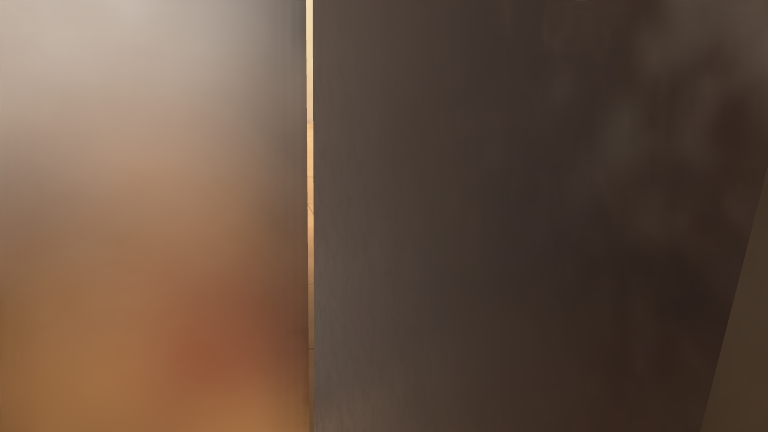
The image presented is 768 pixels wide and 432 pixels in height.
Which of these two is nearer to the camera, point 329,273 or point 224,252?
point 329,273

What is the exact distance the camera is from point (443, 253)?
0.553m

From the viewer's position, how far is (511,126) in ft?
1.391

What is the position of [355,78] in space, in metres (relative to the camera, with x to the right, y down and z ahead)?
(-0.034, -0.163, 0.773)

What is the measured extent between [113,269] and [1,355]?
0.249 m

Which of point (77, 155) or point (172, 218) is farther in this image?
point (172, 218)

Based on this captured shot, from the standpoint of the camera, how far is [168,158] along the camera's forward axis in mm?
1129

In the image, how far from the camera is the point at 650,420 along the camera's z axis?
1.037 ft

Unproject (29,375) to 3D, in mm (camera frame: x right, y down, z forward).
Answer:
(-646, 291, 1190)

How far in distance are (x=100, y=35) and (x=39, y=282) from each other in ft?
1.449

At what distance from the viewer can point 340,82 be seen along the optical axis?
84.3cm

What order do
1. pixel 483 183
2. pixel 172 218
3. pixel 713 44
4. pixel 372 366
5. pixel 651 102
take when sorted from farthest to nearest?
1. pixel 172 218
2. pixel 372 366
3. pixel 483 183
4. pixel 651 102
5. pixel 713 44

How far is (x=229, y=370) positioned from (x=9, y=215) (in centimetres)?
49.6

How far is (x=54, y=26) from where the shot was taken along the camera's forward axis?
1.006 metres

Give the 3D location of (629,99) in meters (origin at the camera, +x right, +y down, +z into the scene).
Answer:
(0.117, -0.056, 0.312)

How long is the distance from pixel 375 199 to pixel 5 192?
0.696m

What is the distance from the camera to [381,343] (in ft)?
2.477

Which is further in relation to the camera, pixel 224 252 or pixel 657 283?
pixel 224 252

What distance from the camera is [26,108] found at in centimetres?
103.5

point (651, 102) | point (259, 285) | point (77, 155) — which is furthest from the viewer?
point (259, 285)

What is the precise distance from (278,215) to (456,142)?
2.507 ft

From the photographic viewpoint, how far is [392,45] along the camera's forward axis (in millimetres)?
637

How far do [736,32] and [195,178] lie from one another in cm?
101.9
